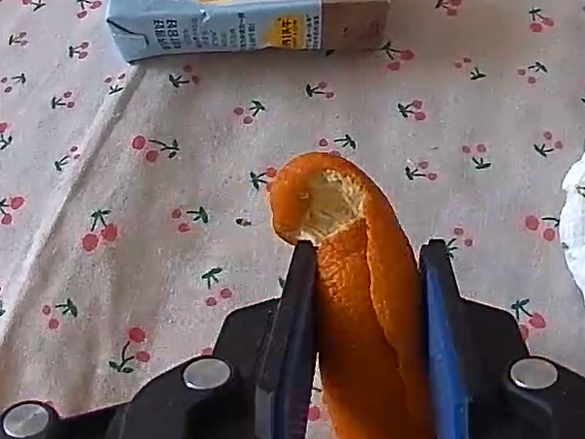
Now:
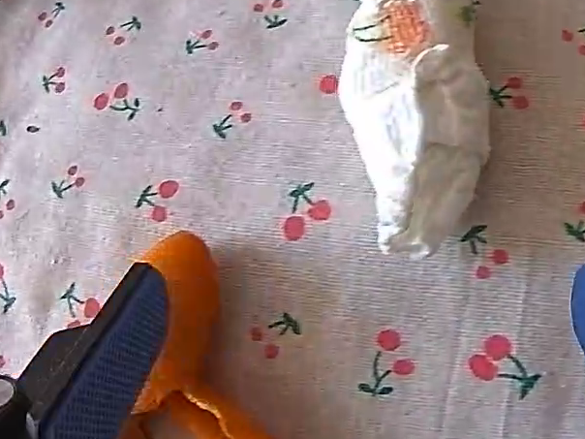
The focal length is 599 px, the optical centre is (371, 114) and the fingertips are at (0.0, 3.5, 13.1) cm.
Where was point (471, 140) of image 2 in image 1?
out of view
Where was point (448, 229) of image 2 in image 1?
out of view
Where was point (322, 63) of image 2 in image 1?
[525, 205]
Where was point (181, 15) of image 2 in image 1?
[394, 143]
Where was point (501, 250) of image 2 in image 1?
out of view
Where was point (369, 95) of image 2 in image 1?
out of view
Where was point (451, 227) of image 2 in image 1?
out of view
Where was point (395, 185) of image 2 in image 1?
out of view
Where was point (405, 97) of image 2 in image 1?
out of view
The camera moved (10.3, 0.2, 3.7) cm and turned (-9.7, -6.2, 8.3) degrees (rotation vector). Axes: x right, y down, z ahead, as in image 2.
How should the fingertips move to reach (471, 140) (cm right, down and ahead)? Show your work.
In image 1: out of view, so can't triangulate
Estimated depth ≈ 15.0 cm
Right of the camera = (x - centre x) × depth / focal length = (471 - 371) × 15.0 / 599 = 2.5 cm
Down from the camera = (y - centre y) × depth / focal length = (140 - 114) × 15.0 / 599 = 0.7 cm
From the fingertips = (right, down, depth) - fingertips = (2.5, 0.7, 15.0) - (0.0, 3.5, 13.1) = (2.5, -2.8, 1.9) cm
Between the fingers? no
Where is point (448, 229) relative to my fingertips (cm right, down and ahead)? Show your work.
In image 1: out of view, so can't triangulate
Estimated depth ≈ 14.6 cm
Right of the camera = (x - centre x) × depth / focal length = (448 - 371) × 14.6 / 599 = 1.9 cm
Down from the camera = (y - centre y) × depth / focal length = (229 - 114) × 14.6 / 599 = 2.8 cm
From the fingertips = (right, down, depth) - fingertips = (1.9, 2.8, 14.6) - (0.0, 3.5, 13.1) = (1.9, -0.7, 1.5) cm
Between the fingers? no
